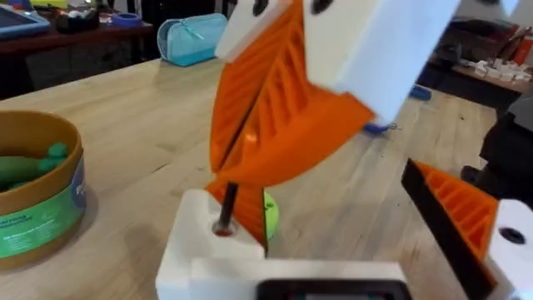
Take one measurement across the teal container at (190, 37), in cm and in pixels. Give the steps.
True size ≈ 10.5 cm
Opposite edges: (190, 17), (196, 62)
Size in the image = sqrt((196 - 190)^2 + (62 - 17)^2) = 45 px
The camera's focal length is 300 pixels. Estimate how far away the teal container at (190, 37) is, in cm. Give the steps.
Distance from the camera = focal length * true size / size in the image = 300 * 10.5 / 45 = 70.0 cm
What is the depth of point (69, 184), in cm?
27.2
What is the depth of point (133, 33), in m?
1.338
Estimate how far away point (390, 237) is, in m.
0.376
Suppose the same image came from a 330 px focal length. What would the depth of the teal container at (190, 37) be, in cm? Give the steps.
Distance from the camera = focal length * true size / size in the image = 330 * 10.5 / 45 = 77.0 cm
